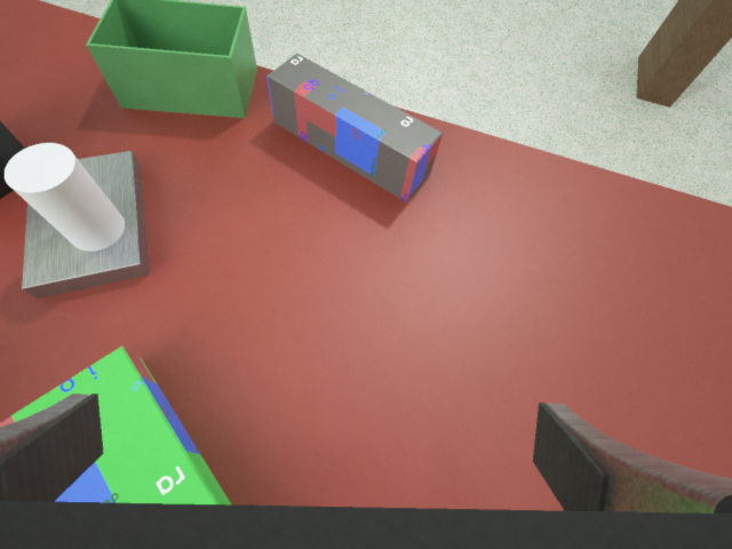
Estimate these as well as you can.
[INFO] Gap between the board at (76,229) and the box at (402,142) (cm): 8.5 centimeters
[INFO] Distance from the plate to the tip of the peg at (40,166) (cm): 4.7 centimeters
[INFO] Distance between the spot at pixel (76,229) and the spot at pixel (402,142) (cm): 16.4 centimeters
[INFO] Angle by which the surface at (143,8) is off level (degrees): 90°
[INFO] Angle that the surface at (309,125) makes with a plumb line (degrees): 0°
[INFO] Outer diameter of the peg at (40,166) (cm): 2.7 centimeters
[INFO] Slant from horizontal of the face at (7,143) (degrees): 90°
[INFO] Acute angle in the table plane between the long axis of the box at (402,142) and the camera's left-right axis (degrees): 35°
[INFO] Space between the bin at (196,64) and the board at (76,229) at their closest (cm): 4.5 centimeters
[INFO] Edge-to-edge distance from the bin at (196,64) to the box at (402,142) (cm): 2.0 centimeters
